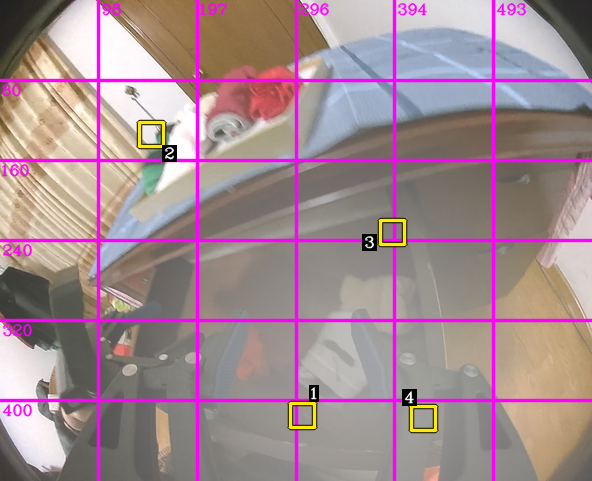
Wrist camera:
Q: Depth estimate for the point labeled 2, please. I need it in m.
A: 1.106
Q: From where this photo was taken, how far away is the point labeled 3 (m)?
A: 0.261
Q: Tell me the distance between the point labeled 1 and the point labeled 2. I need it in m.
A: 1.647
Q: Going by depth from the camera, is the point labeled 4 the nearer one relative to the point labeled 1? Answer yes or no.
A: Yes.
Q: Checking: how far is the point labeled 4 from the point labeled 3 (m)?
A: 0.241
